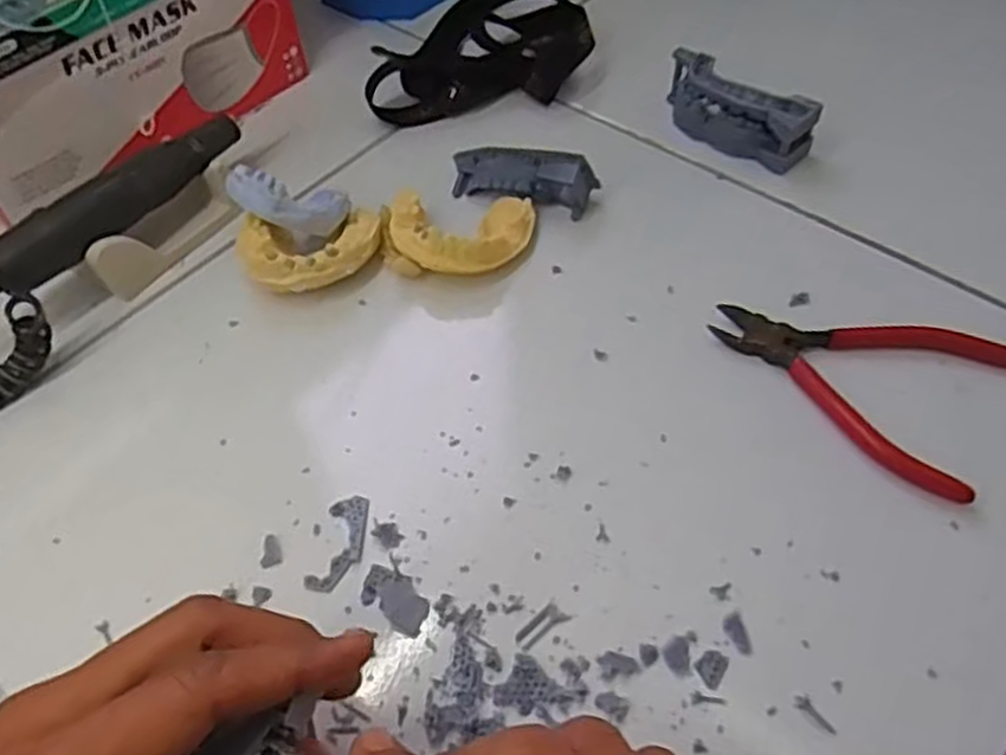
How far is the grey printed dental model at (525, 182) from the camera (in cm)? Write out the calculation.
Edge pixels: (453, 159), (601, 186)
Real size: about 8.0 cm
Size in pixels = sqrt((601 - 453)^2 + (186 - 159)^2) = 150 px
Focal length: about 840 px
Depth = focal length * real size / size in pixels = 840 * 8.0 / 150 = 44.8 cm
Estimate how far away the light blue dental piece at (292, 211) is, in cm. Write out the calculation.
Edge pixels: (224, 186), (345, 219)
Real size: about 6.2 cm
Size in pixels = sqrt((345 - 224)^2 + (219 - 186)^2) = 125 px
Depth = focal length * real size / size in pixels = 840 * 6.2 / 125 = 41.7 cm
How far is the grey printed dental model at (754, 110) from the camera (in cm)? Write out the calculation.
Edge pixels: (672, 84), (812, 144)
Real size: about 8.6 cm
Size in pixels = sqrt((812 - 672)^2 + (144 - 84)^2) = 152 px
Depth = focal length * real size / size in pixels = 840 * 8.6 / 152 = 47.5 cm
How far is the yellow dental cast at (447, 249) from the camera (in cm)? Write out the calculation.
Edge pixels: (382, 231), (532, 239)
Real size: about 7.6 cm
Size in pixels = sqrt((532 - 382)^2 + (239 - 231)^2) = 150 px
Depth = focal length * real size / size in pixels = 840 * 7.6 / 150 = 42.6 cm
